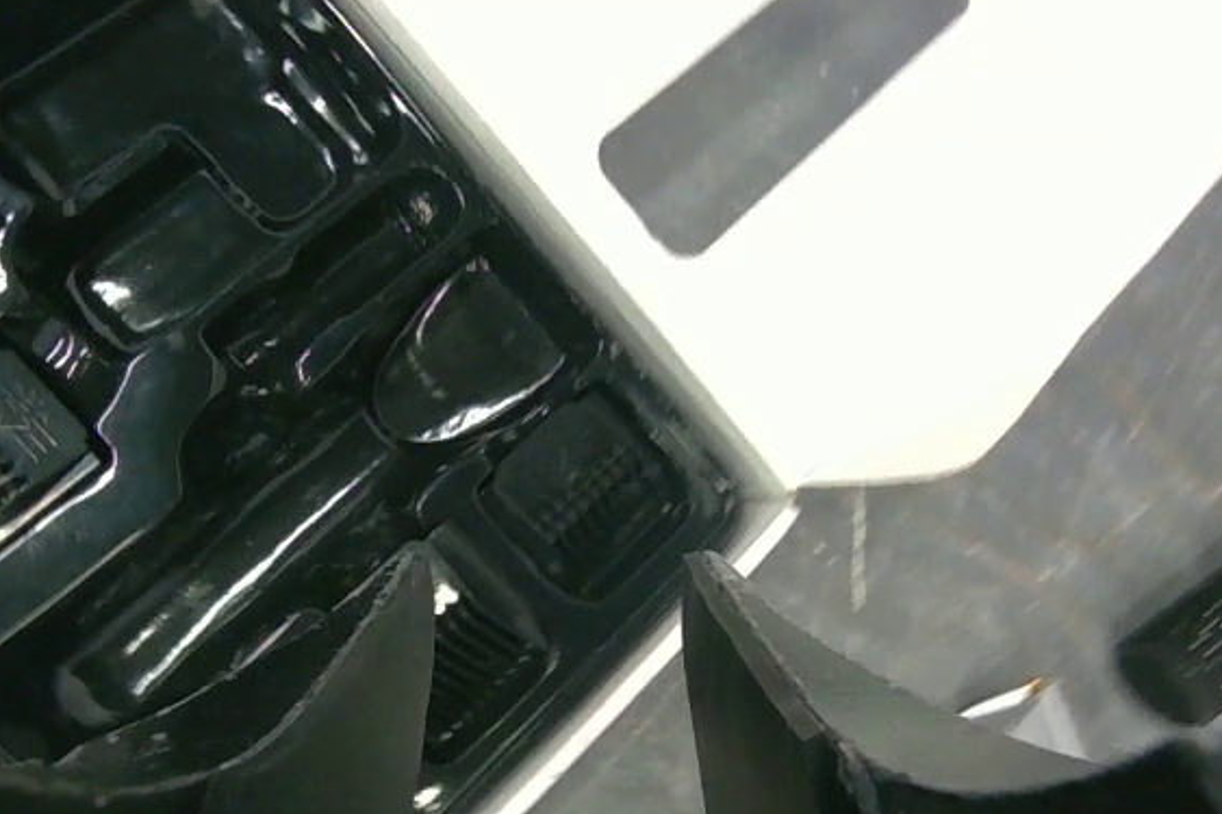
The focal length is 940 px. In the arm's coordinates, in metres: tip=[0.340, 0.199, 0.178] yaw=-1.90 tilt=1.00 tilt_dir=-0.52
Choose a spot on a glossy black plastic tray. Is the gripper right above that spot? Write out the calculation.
Glossy black plastic tray: pixel (153, 352)
Spot straight below the gripper: (446, 560)
Error right in the picture ≈ -0.078 m
Error up in the picture ≈ 0.054 m
Picture right, in the arm's axes = (cos(yaw), sin(yaw)) = (cos(-1.90), sin(-1.90)) = (-0.323, -0.946)
Picture up, in the arm's axes = (-sin(yaw), cos(yaw)) = (0.946, -0.323)
Move = error right · picture right + error up · picture up = -0.078 · (-0.323, -0.946) + 0.054 · (0.946, -0.323) = (0.076, 0.056) m
Goal = tip + move = (0.340, 0.199) + (0.076, 0.056) = (0.416, 0.255) m
Distance to move = √(0.076² + 0.056²) = 0.094 m
Lined up (within 0.02 m)? 0.094 ≥ 0.02, so no
